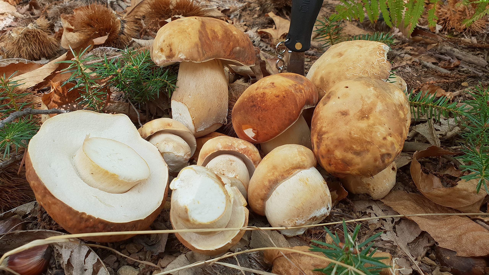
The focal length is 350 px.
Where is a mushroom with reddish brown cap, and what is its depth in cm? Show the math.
Position in the image: (96, 173)
Opposite edges: (31, 139), (160, 209)
Size in the image = √((160 - 31)² + (209 - 139)²) = 147 px
Real size ≈ 10.7 cm
Distance = focal length × real size / size in the image = 350 × 10.7 / 147 = 25.5 cm
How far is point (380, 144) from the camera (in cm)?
26.1
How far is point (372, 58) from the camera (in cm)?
32.6
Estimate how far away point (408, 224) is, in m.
0.30
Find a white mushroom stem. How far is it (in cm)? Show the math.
Position in the image: (201, 96)
Opposite edges: (198, 136), (203, 62)
Size in the image = √((203 - 198)² + (136 - 62)²) = 74 px
Real size ≈ 8.1 cm
Distance = focal length × real size / size in the image = 350 × 8.1 / 74 = 38.3 cm
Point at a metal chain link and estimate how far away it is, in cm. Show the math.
Position in the image: (280, 56)
Opposite edges: (279, 72), (280, 41)
Size in the image = √((280 - 279)² + (72 - 41)²) = 31 px
Real size ≈ 3.5 cm
Distance = focal length × real size / size in the image = 350 × 3.5 / 31 = 39.5 cm
